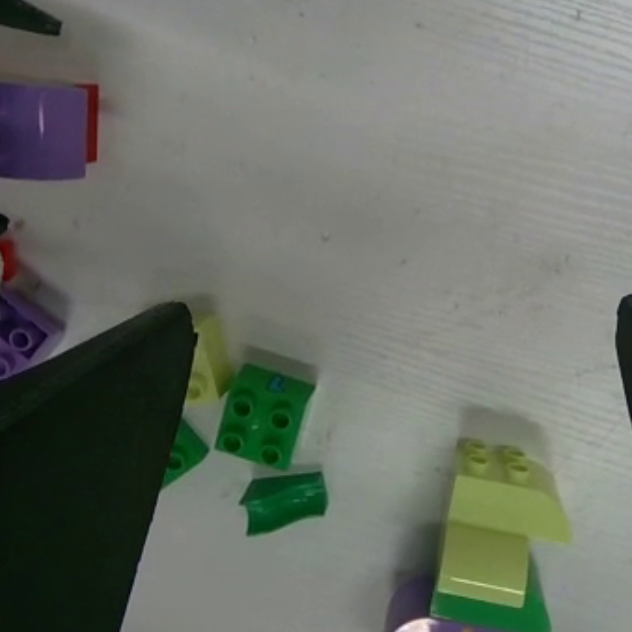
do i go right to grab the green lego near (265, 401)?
no
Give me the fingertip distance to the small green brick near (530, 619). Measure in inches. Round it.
about 7 in
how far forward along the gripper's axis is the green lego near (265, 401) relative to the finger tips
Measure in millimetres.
about 50 mm
